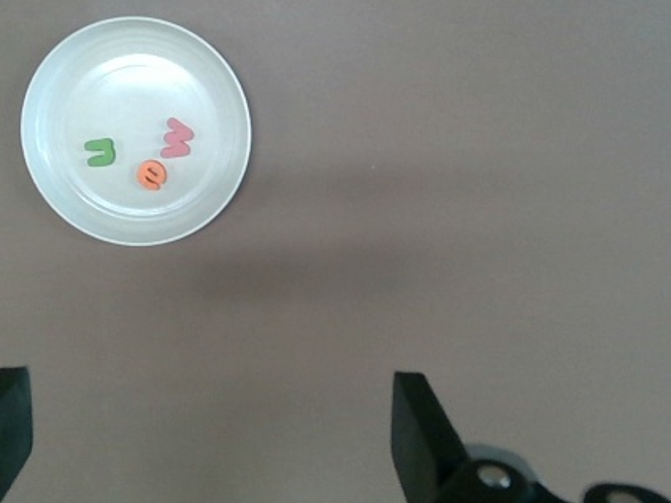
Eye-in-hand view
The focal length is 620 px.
To reach the beige plate near <95, 78>, the hand has to go left.
Along the gripper's pointing direction, the beige plate near <95, 78> lies ahead of the fingertips by 39.3 centimeters.
In tool coordinates, the vertical delta from the gripper's pointing axis to the beige plate near <95, 78> is 8.8 centimeters up.
